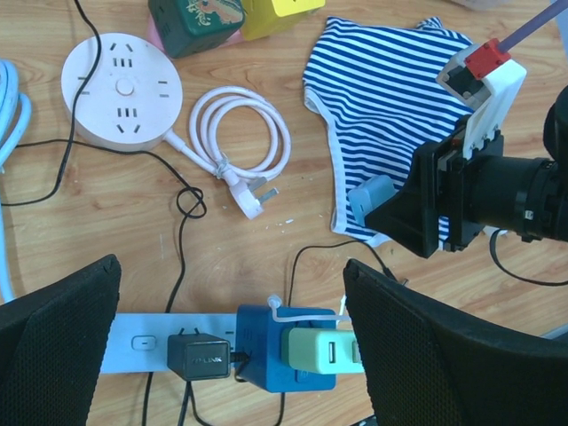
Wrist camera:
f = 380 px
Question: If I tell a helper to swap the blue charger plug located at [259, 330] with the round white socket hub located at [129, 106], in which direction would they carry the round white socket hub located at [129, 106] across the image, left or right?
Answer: right

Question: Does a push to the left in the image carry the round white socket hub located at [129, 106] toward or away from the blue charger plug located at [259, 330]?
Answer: away from

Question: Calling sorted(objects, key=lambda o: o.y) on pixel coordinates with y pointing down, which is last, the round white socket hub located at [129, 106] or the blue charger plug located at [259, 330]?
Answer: the blue charger plug

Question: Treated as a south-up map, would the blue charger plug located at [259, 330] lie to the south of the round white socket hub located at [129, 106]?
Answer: no

